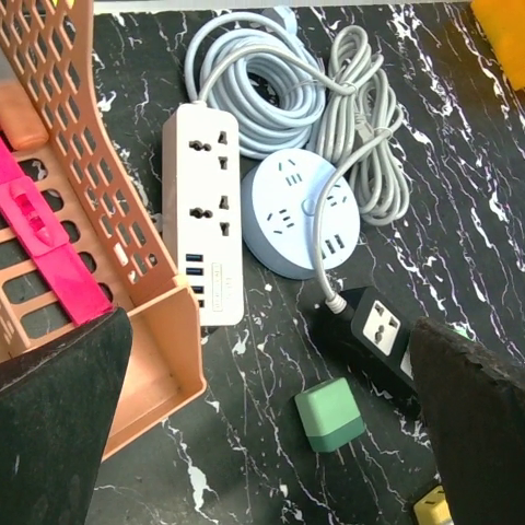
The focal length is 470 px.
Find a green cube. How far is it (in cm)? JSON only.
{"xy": [328, 410], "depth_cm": 35.6}
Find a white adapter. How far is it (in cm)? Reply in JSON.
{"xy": [199, 128], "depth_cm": 33.7}
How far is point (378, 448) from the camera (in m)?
0.402
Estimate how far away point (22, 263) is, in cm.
29.4
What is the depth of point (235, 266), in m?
0.337
